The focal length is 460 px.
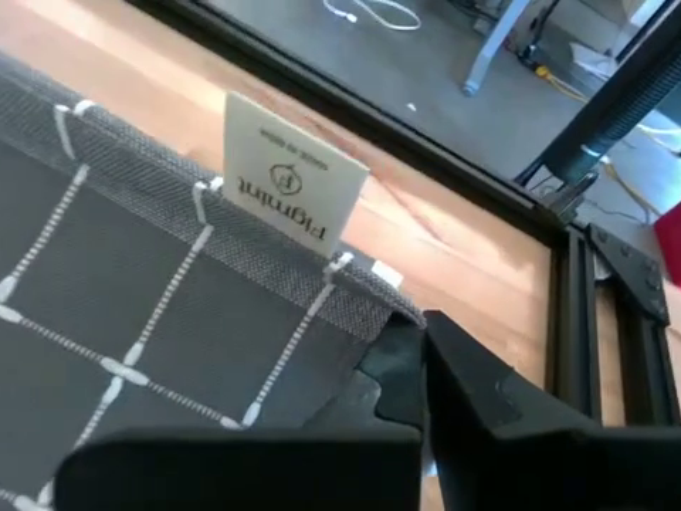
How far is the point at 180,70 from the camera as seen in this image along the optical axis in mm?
289

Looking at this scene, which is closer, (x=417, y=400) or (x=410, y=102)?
(x=417, y=400)

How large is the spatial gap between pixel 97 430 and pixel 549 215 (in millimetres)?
286

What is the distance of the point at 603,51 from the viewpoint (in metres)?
2.928

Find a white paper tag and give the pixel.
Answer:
(294,185)

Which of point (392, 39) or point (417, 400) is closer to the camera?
point (417, 400)

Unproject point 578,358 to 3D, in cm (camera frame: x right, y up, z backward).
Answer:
(12.8, -5.5, -23.6)

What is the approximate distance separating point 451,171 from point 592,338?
141 mm

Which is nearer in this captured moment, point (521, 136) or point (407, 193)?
point (407, 193)

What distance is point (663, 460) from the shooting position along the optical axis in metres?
0.032

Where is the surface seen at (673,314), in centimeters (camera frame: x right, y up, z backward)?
(25.7, -4.6, -33.2)

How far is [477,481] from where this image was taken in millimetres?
65

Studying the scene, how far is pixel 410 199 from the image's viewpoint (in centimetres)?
29.3

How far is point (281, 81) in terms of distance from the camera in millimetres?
311

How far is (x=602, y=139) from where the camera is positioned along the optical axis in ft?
4.119

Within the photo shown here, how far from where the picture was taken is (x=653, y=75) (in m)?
1.104

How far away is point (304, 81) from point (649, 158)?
107.81 inches

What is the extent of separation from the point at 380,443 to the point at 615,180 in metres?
2.456

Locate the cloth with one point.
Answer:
(97, 284)
